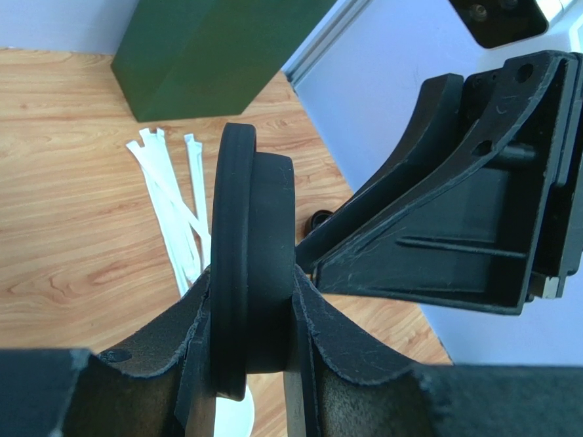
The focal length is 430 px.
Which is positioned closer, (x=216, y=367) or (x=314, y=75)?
(x=216, y=367)

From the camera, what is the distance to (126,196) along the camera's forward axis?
1.791 feet

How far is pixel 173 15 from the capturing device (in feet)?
1.719

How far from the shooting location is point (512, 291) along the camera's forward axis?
6.81 inches

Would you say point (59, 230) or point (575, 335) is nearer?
point (59, 230)

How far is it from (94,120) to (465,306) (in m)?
0.551

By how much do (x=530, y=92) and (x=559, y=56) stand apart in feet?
0.053

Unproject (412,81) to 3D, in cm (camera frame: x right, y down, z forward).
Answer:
(22.6, -25.8, 82.4)

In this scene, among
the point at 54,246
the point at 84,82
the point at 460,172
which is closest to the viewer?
the point at 460,172

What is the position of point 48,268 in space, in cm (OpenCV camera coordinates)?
(-26.5, 5.5, 44.2)

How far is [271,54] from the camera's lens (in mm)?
638

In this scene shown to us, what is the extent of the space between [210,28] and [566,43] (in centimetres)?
42.6

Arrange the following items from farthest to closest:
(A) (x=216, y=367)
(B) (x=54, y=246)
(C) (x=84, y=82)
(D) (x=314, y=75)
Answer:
(D) (x=314, y=75) → (C) (x=84, y=82) → (B) (x=54, y=246) → (A) (x=216, y=367)

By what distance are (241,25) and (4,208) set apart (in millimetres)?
360

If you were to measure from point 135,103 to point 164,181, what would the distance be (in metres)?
0.128

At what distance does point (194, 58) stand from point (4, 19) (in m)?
0.243

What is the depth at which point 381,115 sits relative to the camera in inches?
34.27

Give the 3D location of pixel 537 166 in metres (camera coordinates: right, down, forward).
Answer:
(0.092, -0.020, 0.168)

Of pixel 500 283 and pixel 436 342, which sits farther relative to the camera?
pixel 436 342

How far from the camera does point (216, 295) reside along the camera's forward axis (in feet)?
0.335

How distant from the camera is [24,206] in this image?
0.456 m

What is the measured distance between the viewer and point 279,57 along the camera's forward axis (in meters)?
0.659

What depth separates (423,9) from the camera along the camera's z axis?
791mm
